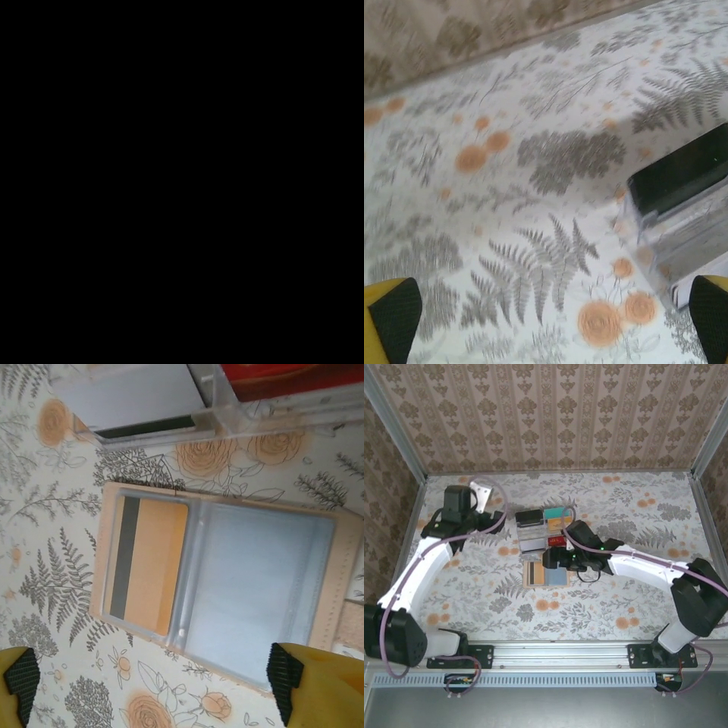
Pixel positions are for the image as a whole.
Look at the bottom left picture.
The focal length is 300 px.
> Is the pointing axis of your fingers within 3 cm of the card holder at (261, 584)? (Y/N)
N
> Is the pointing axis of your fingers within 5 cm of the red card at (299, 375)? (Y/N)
N
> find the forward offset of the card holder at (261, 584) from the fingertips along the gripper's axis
6.5 cm.
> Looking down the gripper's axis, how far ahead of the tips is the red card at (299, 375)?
Approximately 8.7 cm.
